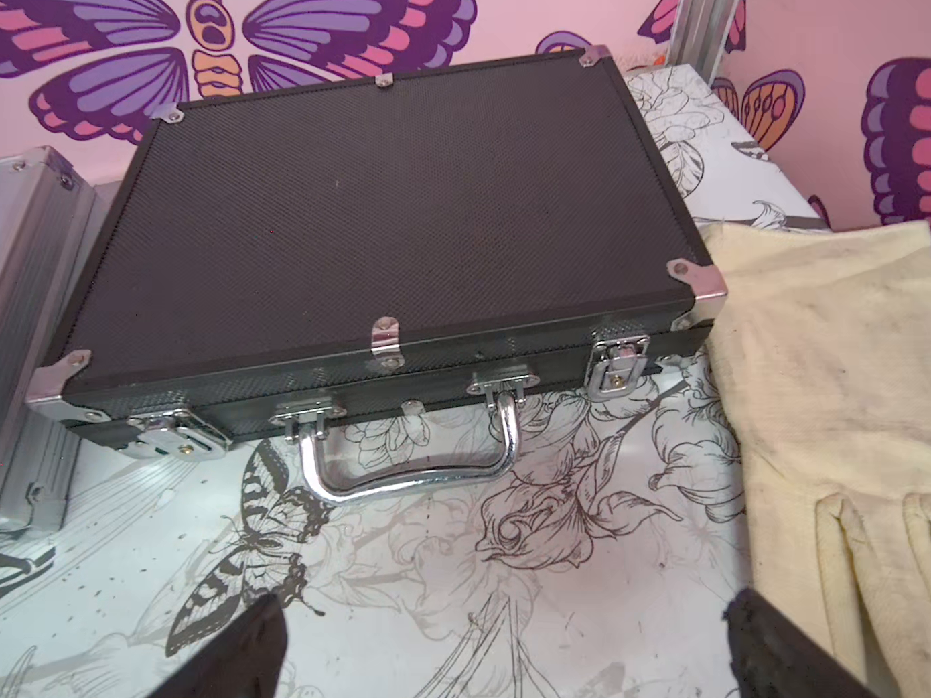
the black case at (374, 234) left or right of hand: Left.
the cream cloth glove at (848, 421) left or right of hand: Right.
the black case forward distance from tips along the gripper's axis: 16.2 cm.
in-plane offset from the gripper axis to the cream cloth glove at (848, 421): 15.4 cm right, then 2.5 cm down.
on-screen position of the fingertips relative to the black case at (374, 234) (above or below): Below.
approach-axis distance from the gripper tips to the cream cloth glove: 11.0 cm.
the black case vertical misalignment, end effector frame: 4.2 cm up.
